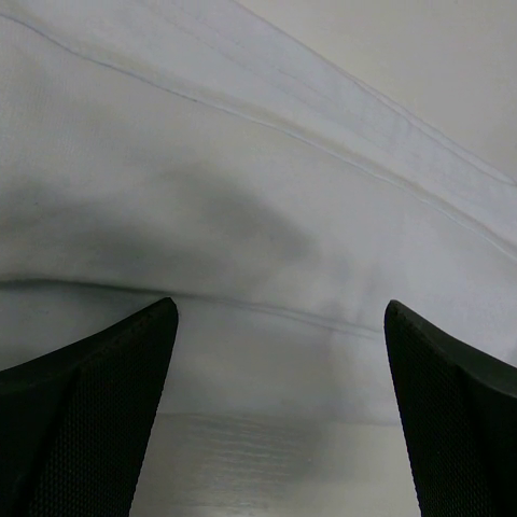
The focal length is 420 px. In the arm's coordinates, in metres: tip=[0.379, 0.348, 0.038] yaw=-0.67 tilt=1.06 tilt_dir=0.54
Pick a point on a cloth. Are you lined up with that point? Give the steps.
Cloth: pixel (142, 150)
Going straight down, the gripper lands at: (252, 307)
Gap right in the picture ~ -0.045 m
Gap up in the picture ~ 0.054 m
Picture right, in the arm's axes = (cos(yaw), sin(yaw)) = (cos(-0.67), sin(-0.67)) = (0.784, -0.621)
Picture up, in the arm's axes = (-sin(yaw), cos(yaw)) = (0.621, 0.784)
Move = gap right * picture right + gap up * picture up = -0.045 * (0.784, -0.621) + 0.054 * (0.621, 0.784) = (-0.002, 0.070) m
Target = tip + move = (0.379, 0.348) + (-0.002, 0.070) = (0.377, 0.418) m
Length of the move = sqrt((-0.002)**2 + 0.070**2) = 0.070 m
Lined up (within 0.02 m)? 0.070 >= 0.02, so no
